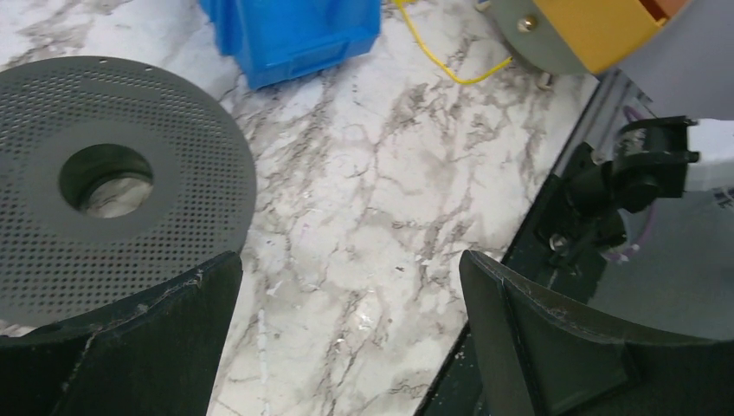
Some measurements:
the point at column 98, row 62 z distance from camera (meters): 0.28
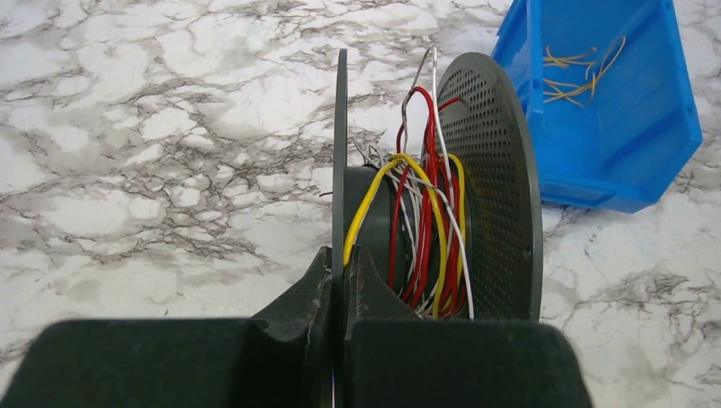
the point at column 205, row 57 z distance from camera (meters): 0.45
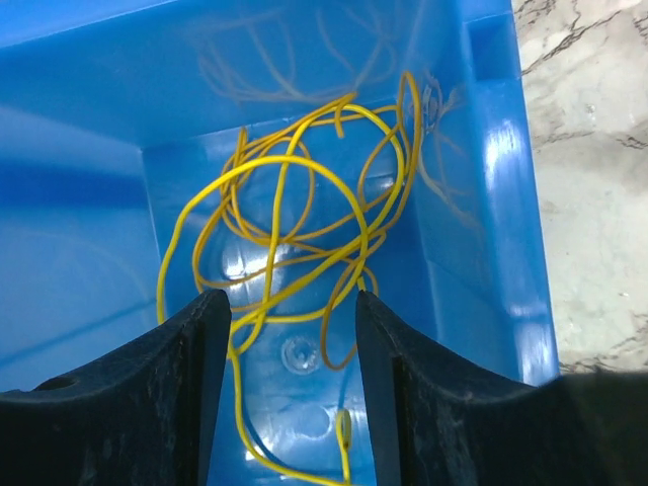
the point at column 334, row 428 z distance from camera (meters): 0.21
